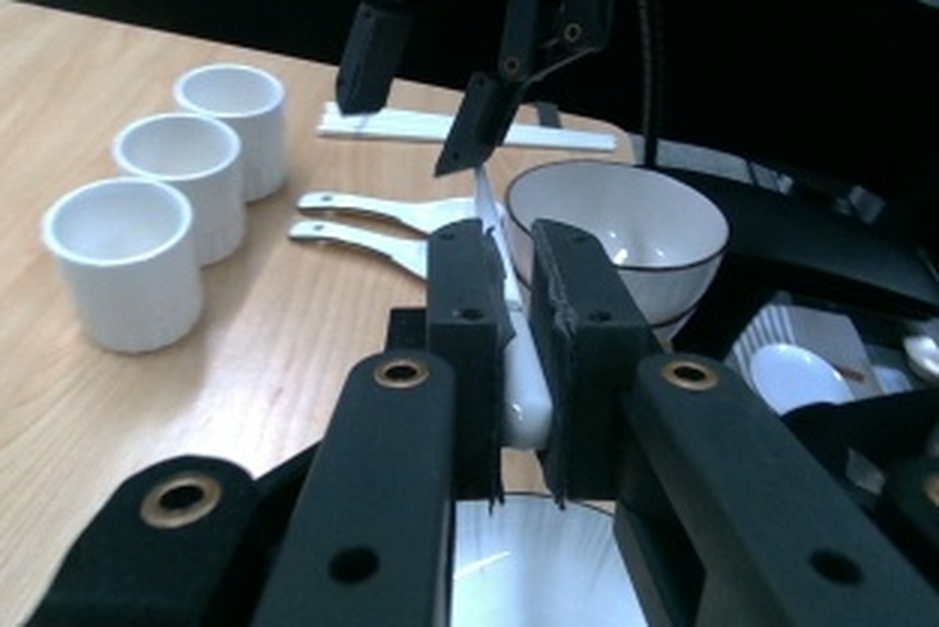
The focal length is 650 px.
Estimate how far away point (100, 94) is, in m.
0.482
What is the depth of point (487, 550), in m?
0.265
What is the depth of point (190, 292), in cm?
32.6
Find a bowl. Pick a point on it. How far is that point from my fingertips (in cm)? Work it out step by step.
Where the fingertips would meet: pixel (523, 321), depth ≈ 11.2 cm
Bowl: pixel (616, 226), depth ≈ 38.5 cm
Forward = object depth − fingertip depth = 38.5 − 11.2 = 27.3 cm
Right of the fingertips ≈ 8.1 cm
Down from the fingertips ≈ -4.0 cm
Straight-line distance = √(forward² + right² + down²) = √(27.3² + 8.1² + (-4.0)²) = 28.8 cm
